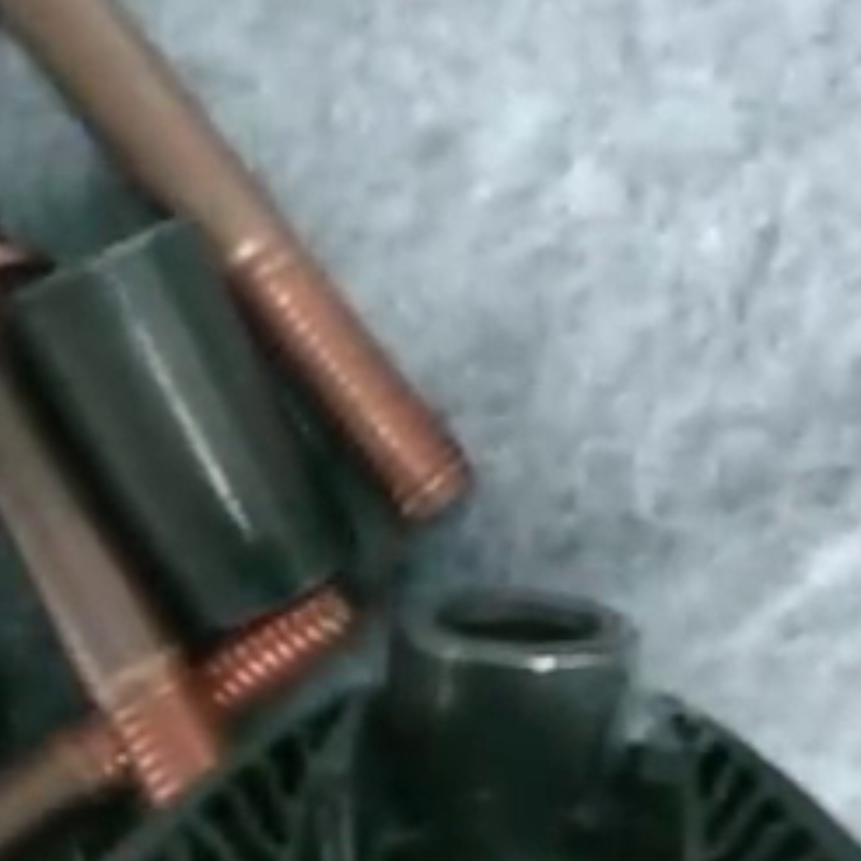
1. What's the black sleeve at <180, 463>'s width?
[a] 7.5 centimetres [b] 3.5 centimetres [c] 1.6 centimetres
[c] 1.6 centimetres
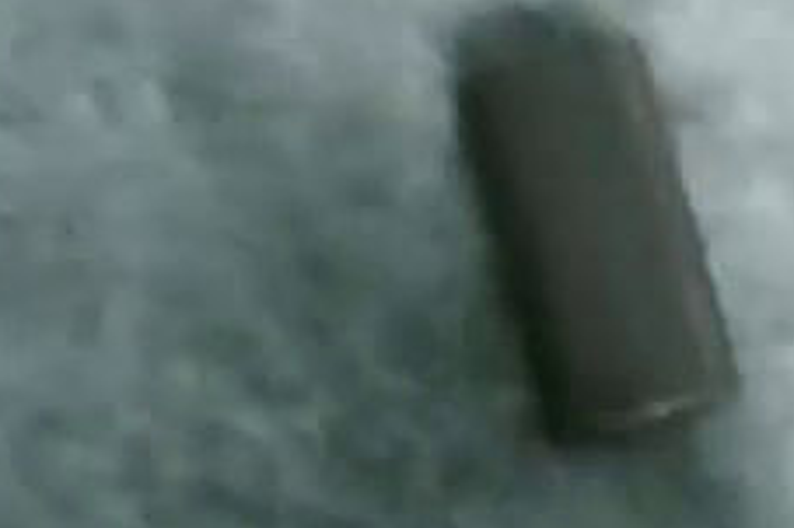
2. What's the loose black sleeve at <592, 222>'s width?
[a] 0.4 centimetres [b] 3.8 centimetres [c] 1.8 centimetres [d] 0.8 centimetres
[c] 1.8 centimetres
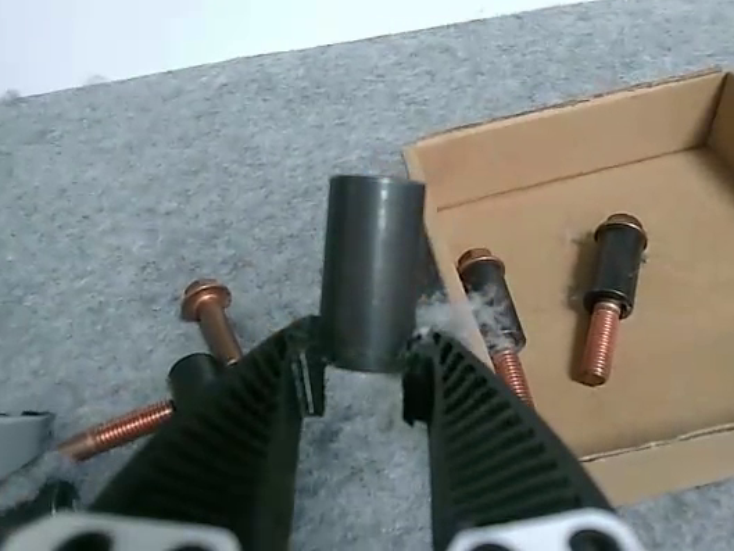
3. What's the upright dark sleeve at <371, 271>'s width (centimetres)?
1.9 centimetres
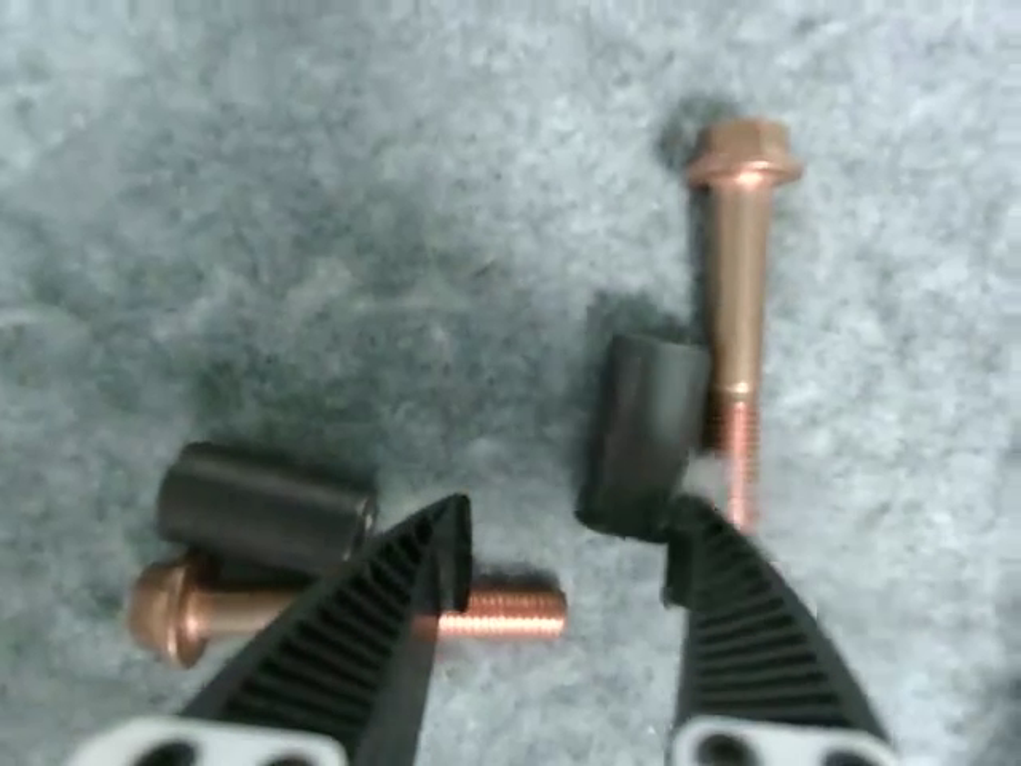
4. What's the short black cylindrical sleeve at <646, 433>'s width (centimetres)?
1.8 centimetres
